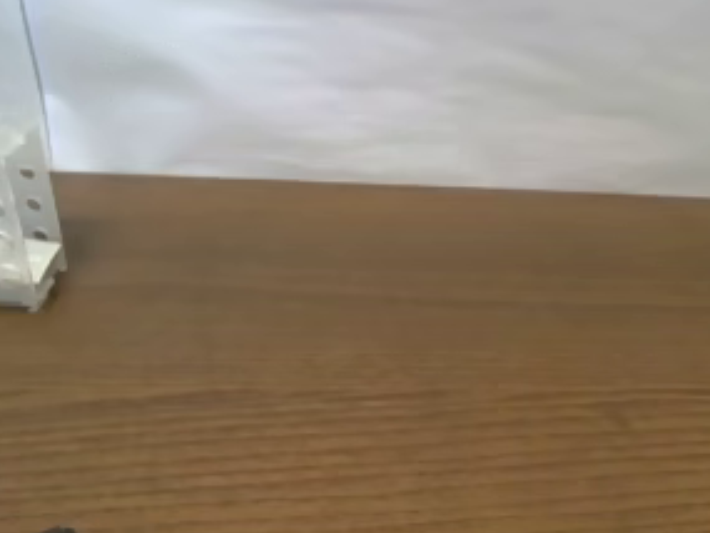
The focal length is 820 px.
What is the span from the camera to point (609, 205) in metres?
0.616

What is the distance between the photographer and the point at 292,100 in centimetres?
61.0

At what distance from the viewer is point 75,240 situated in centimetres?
54.7

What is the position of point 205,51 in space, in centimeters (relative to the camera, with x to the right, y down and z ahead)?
(-9.9, -14.6, 59.5)

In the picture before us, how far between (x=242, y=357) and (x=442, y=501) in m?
0.145

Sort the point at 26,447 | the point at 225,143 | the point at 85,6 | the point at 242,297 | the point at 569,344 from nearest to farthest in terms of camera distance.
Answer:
the point at 26,447
the point at 569,344
the point at 242,297
the point at 85,6
the point at 225,143

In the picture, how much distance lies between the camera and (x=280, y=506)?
1.122ft

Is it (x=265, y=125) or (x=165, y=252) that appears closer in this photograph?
(x=165, y=252)

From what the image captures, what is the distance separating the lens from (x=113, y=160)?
635mm

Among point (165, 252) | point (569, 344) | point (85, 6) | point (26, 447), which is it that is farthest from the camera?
point (85, 6)

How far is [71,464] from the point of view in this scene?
0.367 meters

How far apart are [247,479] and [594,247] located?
1.015 ft

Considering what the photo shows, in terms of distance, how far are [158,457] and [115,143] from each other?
12.58 inches

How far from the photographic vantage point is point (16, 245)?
0.461 meters

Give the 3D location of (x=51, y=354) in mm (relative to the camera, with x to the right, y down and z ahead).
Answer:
(-150, 46, 439)

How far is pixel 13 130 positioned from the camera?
17.96 inches

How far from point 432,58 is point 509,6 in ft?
0.213

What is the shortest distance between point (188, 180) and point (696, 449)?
415mm

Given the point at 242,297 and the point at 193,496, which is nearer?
the point at 193,496

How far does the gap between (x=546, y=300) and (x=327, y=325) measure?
0.135 metres

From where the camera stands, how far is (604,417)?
39.3cm

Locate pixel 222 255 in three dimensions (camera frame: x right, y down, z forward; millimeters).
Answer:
(-80, -6, 535)

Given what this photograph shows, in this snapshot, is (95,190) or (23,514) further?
(95,190)
